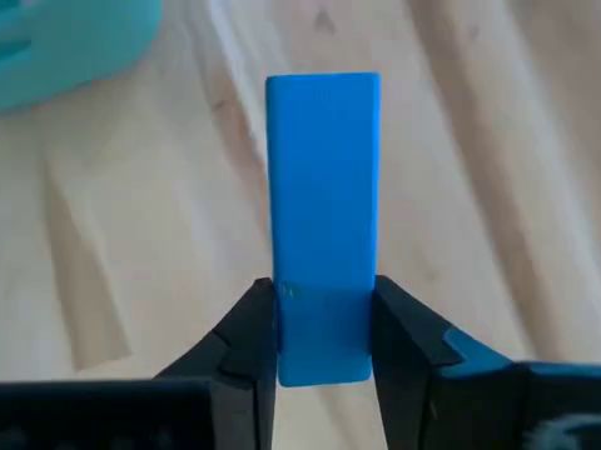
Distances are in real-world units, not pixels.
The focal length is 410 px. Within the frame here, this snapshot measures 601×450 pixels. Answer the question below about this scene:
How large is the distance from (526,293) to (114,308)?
19.5 cm

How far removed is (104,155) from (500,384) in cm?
19.7

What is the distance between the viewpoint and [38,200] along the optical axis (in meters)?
0.20

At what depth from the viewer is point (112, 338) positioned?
195 millimetres

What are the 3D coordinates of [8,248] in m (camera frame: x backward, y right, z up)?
(-0.197, -0.148, -0.012)

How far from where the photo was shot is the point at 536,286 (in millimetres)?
190

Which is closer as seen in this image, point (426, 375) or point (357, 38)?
point (426, 375)

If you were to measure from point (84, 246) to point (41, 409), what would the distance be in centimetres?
18.2

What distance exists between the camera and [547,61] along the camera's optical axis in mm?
189

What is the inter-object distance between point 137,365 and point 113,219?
0.07 metres

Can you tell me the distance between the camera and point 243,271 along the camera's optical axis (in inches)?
7.62

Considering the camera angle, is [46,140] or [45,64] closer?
[45,64]

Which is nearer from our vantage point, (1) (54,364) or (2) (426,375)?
(2) (426,375)

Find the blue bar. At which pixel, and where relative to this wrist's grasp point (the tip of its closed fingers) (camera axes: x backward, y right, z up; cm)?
[323,214], offset (1.9, 0.0, 2.1)

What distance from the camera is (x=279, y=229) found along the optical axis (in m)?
0.09

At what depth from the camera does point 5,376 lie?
19.7 centimetres

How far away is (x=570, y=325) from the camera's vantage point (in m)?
0.19

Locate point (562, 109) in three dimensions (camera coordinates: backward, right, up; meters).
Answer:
(-0.189, 0.118, 0.052)
